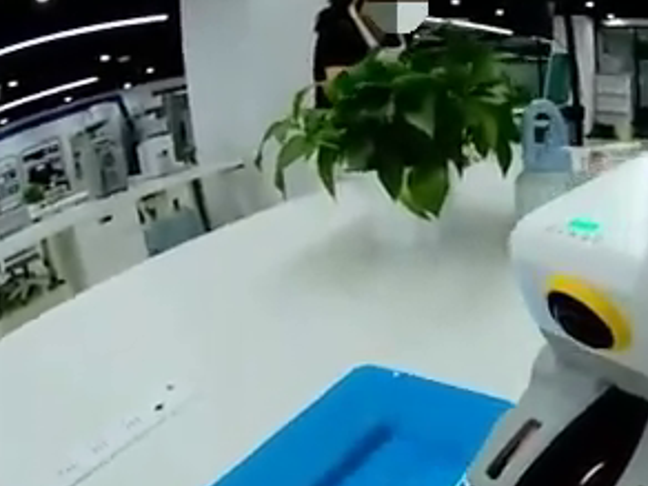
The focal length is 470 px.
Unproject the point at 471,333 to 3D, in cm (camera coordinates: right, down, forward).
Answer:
(14.4, 8.9, 43.6)

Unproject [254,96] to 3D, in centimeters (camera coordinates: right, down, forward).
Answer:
(-49.7, -95.8, 297.6)

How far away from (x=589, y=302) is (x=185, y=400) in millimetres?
414

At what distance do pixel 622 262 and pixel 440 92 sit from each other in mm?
542

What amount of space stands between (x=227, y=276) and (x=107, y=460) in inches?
16.44

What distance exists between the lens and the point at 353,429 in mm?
312

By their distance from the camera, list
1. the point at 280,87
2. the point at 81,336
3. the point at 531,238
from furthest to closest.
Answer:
the point at 280,87 > the point at 81,336 > the point at 531,238

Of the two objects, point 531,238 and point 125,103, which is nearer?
point 531,238

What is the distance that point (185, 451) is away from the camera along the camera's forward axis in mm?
356

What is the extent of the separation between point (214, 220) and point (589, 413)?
367.0cm

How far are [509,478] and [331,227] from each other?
30.72 inches

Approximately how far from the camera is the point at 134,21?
13.381 ft

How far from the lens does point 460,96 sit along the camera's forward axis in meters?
0.598

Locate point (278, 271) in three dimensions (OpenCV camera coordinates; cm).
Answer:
(-7.1, 4.3, 72.4)

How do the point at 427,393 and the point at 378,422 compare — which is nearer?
the point at 427,393

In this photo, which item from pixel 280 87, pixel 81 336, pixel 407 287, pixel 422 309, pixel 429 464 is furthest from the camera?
pixel 280 87

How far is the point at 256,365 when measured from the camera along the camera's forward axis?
1.539 ft

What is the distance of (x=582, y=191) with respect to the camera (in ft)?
0.382

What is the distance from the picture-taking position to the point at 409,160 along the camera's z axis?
0.614 metres

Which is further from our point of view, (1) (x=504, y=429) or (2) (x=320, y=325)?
(2) (x=320, y=325)

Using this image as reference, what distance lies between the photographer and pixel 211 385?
17.65 inches

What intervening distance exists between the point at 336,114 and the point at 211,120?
2891mm

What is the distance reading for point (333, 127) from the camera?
0.648 m
